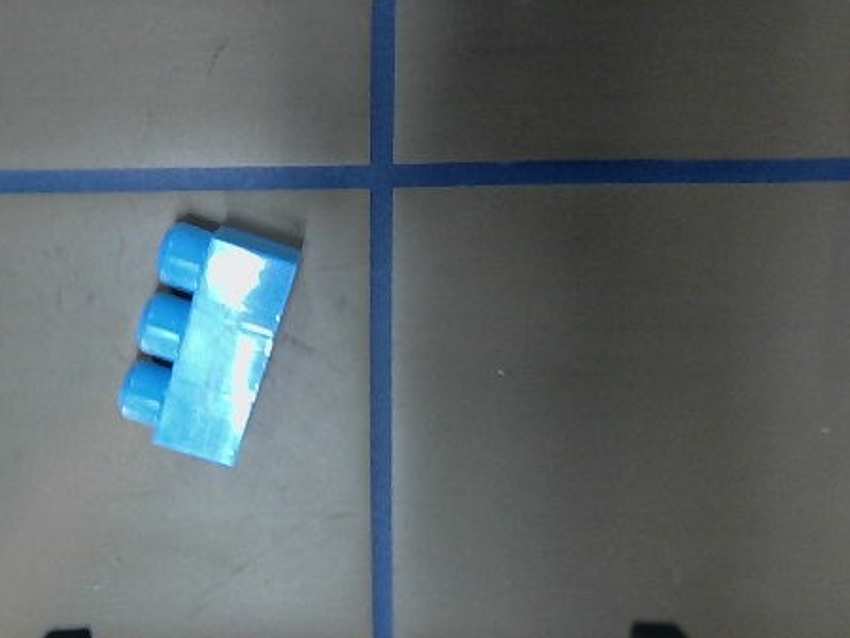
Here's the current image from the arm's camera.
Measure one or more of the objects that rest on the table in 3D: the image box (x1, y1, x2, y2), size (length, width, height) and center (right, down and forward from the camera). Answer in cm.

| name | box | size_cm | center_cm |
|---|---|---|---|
| blue toy brick | [119, 223, 298, 466] | [9.9, 5.6, 3.0] | [-9.4, 0.7, 37.5] |

